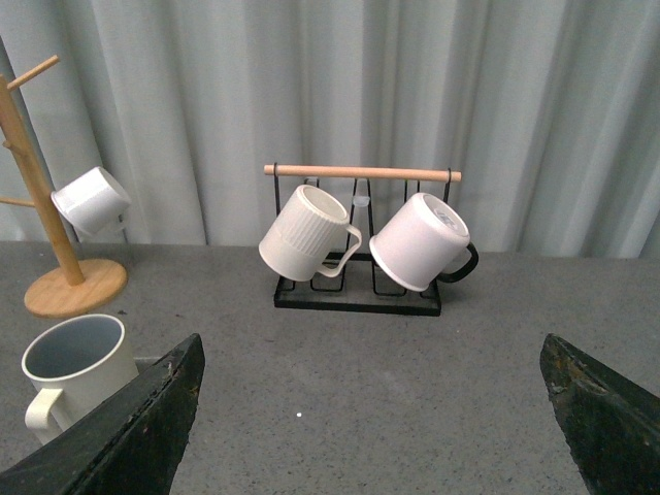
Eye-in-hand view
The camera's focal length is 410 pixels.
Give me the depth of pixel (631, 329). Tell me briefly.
I'd estimate 0.523 m.

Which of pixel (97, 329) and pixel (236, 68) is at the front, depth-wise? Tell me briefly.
Should be pixel (97, 329).

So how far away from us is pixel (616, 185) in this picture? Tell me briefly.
Depth: 0.646 m.

